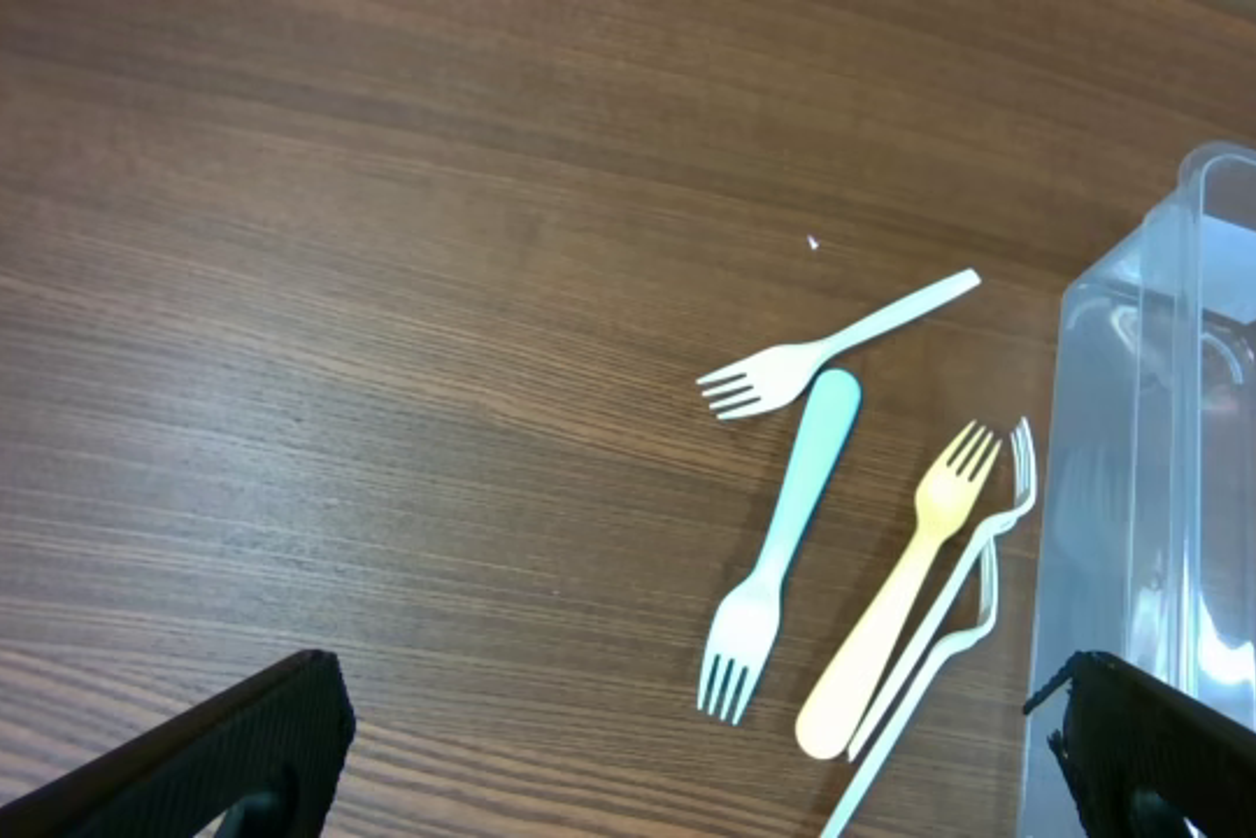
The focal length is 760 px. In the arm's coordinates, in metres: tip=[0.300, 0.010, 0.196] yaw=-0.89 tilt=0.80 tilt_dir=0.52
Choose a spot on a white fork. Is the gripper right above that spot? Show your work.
White fork: pixel (747, 387)
Where the gripper would land: (612, 682)
Error right in the image ≈ 0.054 m
Error up in the image ≈ 0.124 m
Image right, in the arm's axes = (cos(yaw), sin(yaw)) = (cos(-0.89), sin(-0.89)) = (0.629, -0.777)
Image up, in the arm's axes = (-sin(yaw), cos(yaw)) = (0.777, 0.629)
Move = error right × image right + error up × image up = 0.054 × (0.629, -0.777) + 0.124 × (0.777, 0.629) = (0.130, 0.036) m
Goal = tip + move = (0.300, 0.010) + (0.130, 0.036) = (0.430, 0.046) m
Length of the move = √(0.130² + 0.036²) = 0.135 m
Lined up (within 0.02 m)? 0.135 ≥ 0.02, so no
